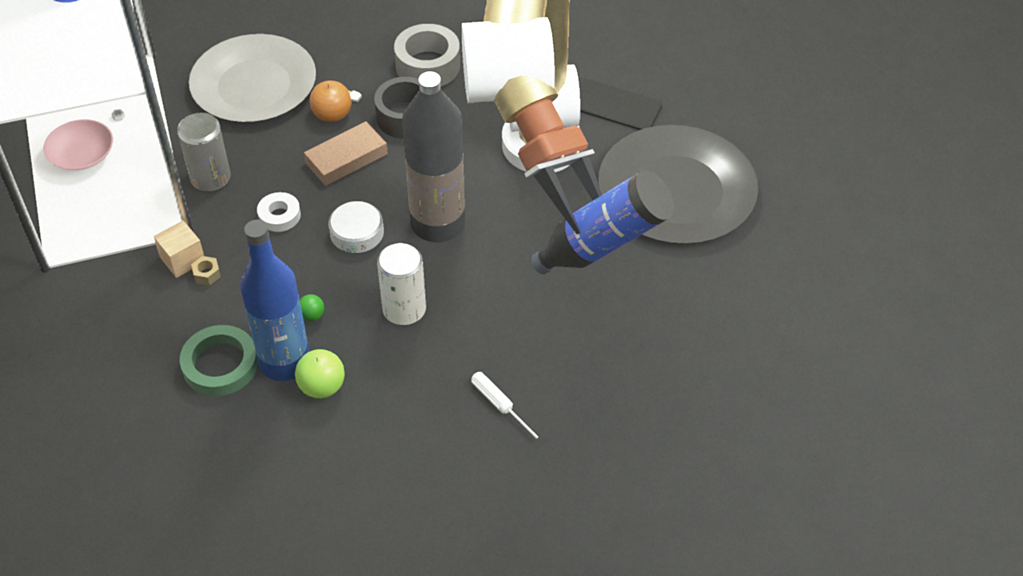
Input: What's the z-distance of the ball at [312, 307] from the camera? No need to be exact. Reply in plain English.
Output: Roughly 2.1 meters from the viewpoint.
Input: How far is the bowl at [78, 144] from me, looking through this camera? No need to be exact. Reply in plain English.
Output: I'd say 2.3 meters.
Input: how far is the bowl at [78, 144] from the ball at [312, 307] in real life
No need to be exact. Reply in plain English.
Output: Roughly 0.6 meters.
